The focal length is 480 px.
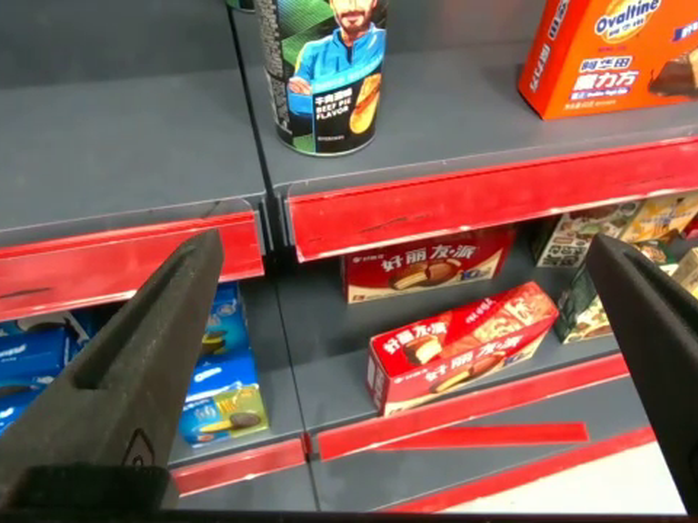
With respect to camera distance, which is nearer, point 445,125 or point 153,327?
point 153,327

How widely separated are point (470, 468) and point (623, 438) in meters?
0.353

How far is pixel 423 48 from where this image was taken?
402 millimetres

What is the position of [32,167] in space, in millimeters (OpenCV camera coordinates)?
(-187, -56, 291)

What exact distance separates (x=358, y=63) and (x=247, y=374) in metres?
0.371

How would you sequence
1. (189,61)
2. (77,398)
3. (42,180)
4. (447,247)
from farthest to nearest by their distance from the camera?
(447,247) > (189,61) > (42,180) > (77,398)

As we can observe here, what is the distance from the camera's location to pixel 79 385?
7.7 centimetres

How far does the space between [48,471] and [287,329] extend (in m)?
0.657

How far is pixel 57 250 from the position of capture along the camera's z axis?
261 millimetres

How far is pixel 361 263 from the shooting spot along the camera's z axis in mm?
678

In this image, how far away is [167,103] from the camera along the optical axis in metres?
0.337

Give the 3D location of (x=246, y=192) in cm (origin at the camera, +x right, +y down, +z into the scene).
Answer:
(-6.1, -4.1, 28.6)

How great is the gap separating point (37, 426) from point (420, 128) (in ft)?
1.002

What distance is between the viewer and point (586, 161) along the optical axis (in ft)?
1.081

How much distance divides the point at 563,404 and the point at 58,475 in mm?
1084

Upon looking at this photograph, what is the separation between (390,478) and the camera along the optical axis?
87.4cm

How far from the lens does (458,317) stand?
23.99 inches

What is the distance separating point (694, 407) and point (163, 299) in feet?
0.324

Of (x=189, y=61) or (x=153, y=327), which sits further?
(x=189, y=61)

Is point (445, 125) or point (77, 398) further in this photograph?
point (445, 125)

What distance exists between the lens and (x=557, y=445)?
0.942m

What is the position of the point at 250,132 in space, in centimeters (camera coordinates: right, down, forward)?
(-6.5, -8.6, 32.2)

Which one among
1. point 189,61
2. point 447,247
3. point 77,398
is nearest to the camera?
point 77,398
